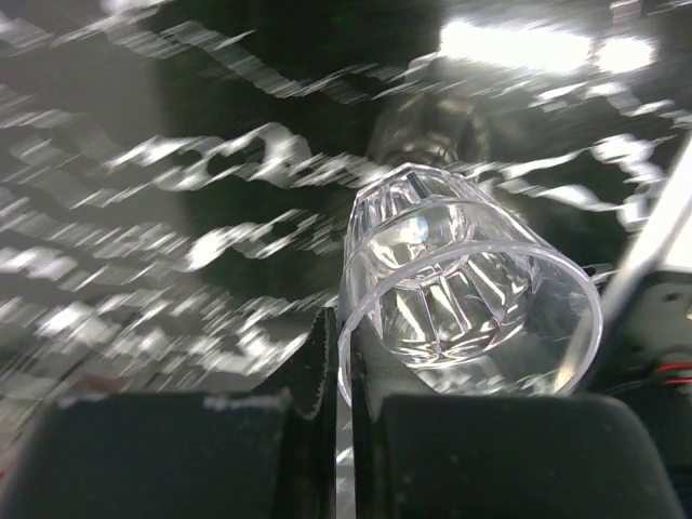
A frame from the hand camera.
Pixel column 261, row 357 and pixel column 606, row 307: which is further from the camera?
pixel column 261, row 357
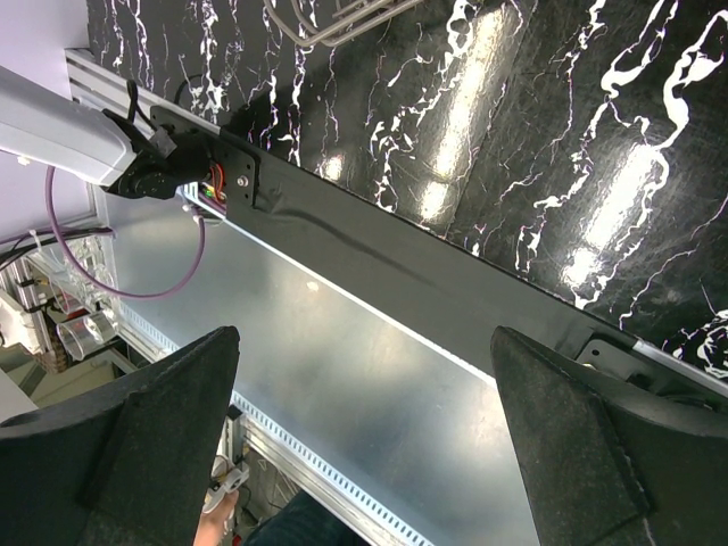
Pixel column 289, row 241 and pixel column 162, row 512: which is further from the camera?
pixel column 289, row 241
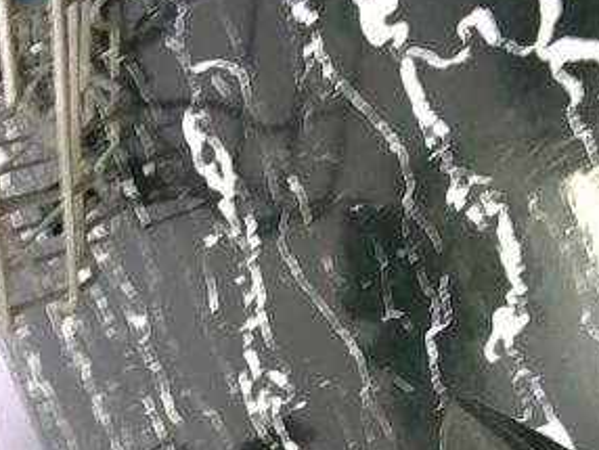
Pixel column 470, row 419 and pixel column 549, row 99: which is further from the camera?
pixel column 549, row 99
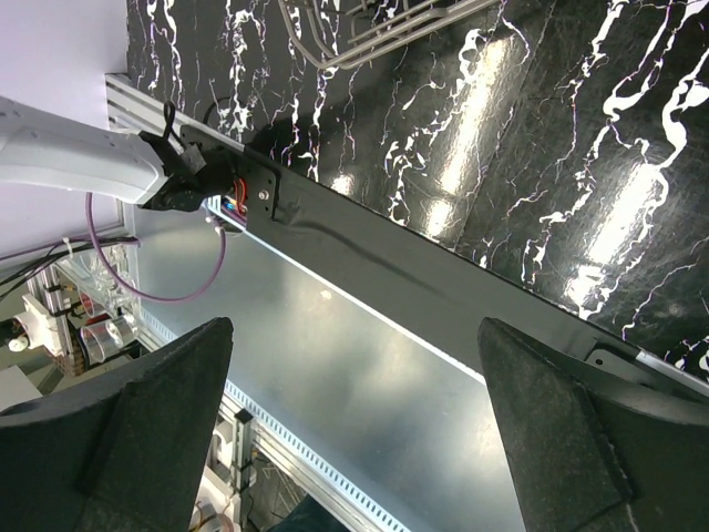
Pixel column 578, row 365 and pixel column 676, row 266: which is further from the camera?
pixel column 676, row 266
